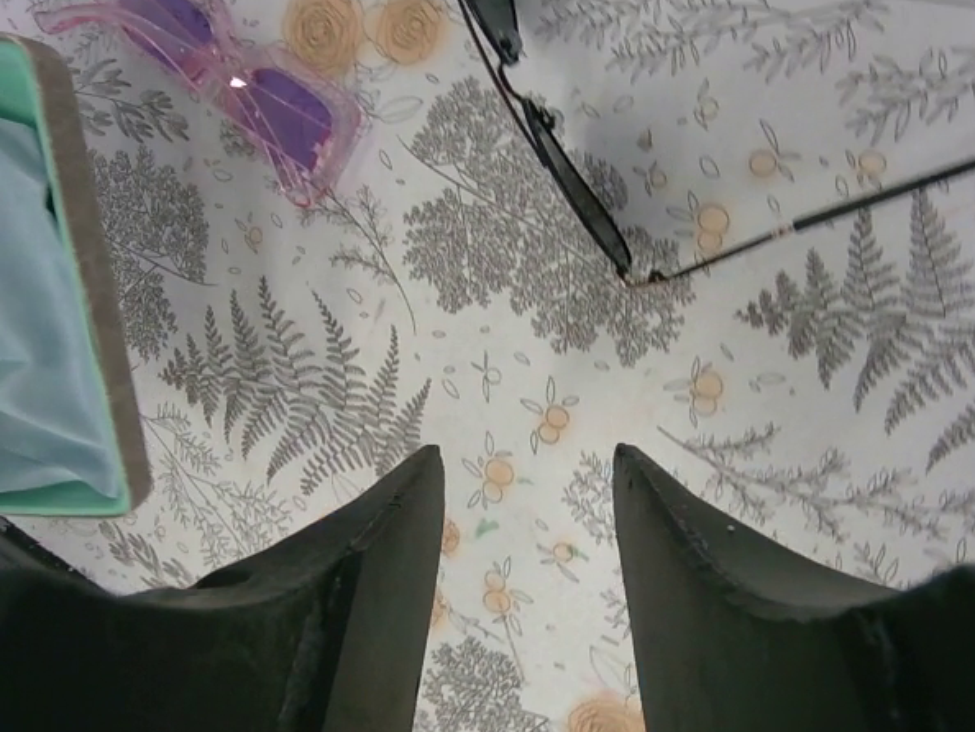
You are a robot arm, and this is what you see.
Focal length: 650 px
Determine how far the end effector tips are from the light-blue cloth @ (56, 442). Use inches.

7.7 in.

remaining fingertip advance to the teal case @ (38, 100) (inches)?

4.1 in.

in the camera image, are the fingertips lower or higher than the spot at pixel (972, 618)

Higher.

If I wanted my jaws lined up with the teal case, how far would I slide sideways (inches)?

Left: 5.7 in.

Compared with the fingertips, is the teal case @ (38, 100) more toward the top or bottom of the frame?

Top.

